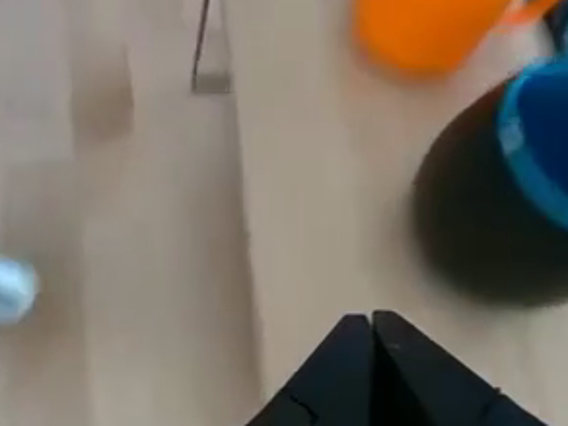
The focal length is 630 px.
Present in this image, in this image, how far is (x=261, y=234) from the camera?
32.3cm

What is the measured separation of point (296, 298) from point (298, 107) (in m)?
0.113

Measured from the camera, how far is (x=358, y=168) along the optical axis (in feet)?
1.156

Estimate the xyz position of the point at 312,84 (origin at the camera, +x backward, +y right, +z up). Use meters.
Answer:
(-0.370, 0.017, 0.075)

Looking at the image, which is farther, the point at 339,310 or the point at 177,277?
the point at 177,277

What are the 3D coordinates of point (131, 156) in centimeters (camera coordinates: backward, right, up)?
(-48.9, -11.7, 4.3)

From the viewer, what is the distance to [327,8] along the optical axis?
39.8 centimetres

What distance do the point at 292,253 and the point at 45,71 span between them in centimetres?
29.8

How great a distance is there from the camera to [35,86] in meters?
0.498

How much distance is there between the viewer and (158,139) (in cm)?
50.1

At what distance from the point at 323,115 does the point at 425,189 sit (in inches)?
3.48

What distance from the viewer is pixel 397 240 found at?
33.8 centimetres

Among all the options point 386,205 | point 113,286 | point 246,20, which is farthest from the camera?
point 113,286

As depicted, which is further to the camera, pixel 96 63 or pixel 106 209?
pixel 96 63

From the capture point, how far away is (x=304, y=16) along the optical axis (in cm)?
39.1

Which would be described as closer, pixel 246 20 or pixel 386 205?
pixel 386 205

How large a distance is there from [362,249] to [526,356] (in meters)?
0.104

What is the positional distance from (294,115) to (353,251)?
0.086m

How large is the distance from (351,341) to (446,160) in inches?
8.16

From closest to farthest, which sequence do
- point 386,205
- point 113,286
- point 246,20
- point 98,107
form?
point 386,205 → point 246,20 → point 113,286 → point 98,107

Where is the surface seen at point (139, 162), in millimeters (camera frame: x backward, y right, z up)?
(-489, -111, 38)

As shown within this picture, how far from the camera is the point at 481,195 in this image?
0.259 meters

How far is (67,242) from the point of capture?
0.449m
